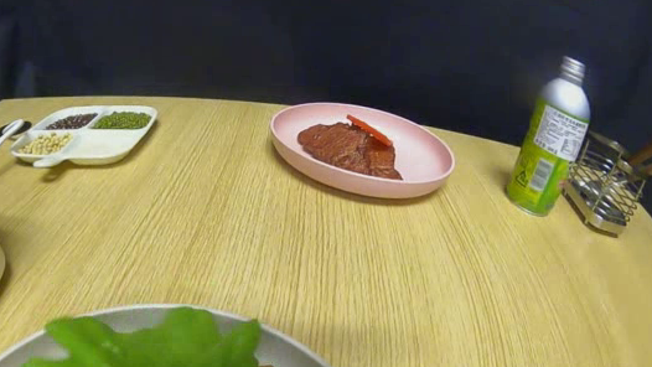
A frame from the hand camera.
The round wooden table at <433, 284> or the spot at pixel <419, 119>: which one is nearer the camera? the round wooden table at <433, 284>
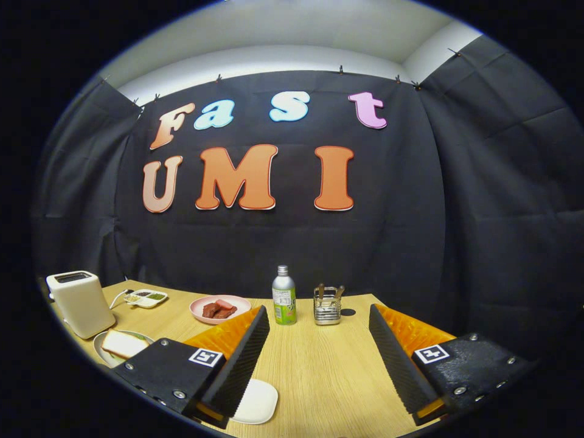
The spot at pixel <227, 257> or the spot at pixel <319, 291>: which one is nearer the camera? the spot at pixel <319, 291>
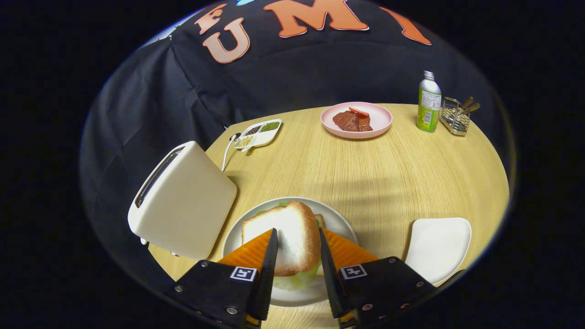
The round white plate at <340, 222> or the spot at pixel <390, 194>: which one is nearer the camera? the round white plate at <340, 222>
